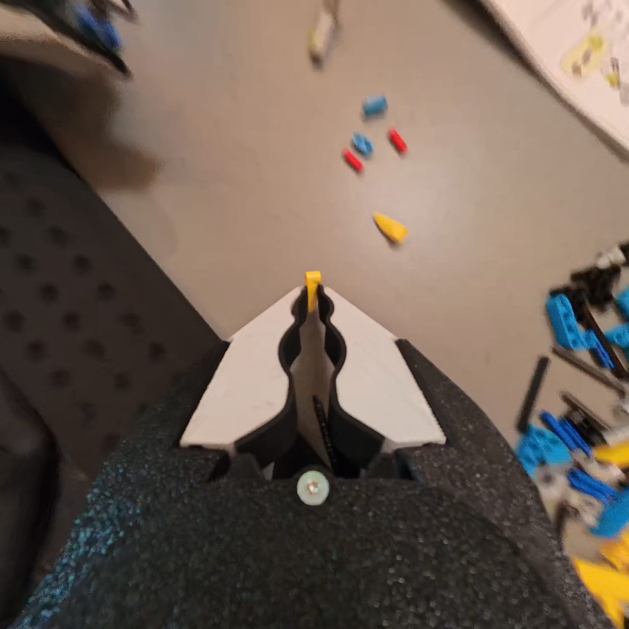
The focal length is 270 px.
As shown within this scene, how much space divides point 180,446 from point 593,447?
22.1 centimetres

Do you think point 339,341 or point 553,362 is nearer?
point 339,341

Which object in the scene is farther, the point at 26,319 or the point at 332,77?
the point at 332,77

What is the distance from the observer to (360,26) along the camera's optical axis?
0.180m

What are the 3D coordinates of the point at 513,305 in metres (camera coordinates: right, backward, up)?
(0.125, -0.167, 0.006)

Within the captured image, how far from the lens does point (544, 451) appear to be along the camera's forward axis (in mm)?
153

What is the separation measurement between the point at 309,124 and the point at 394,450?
0.195m

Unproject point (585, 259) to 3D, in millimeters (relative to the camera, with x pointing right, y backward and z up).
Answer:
(171, -168, 35)

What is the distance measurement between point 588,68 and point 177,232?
284mm

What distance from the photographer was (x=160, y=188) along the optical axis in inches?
6.91

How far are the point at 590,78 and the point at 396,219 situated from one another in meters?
0.154

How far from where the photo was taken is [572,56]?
172 millimetres

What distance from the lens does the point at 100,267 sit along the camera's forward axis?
0.153 meters

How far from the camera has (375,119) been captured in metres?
0.176

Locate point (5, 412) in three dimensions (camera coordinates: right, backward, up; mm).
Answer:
(-202, -178, -64)

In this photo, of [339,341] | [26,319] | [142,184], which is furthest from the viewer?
[142,184]

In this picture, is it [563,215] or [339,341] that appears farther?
[563,215]

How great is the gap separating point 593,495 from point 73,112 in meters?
0.398

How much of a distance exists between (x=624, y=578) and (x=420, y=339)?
0.166m

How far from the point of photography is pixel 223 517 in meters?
0.047

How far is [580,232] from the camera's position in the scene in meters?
0.169

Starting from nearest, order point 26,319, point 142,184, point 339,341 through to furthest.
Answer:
point 339,341 < point 26,319 < point 142,184

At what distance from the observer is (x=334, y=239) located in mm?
172
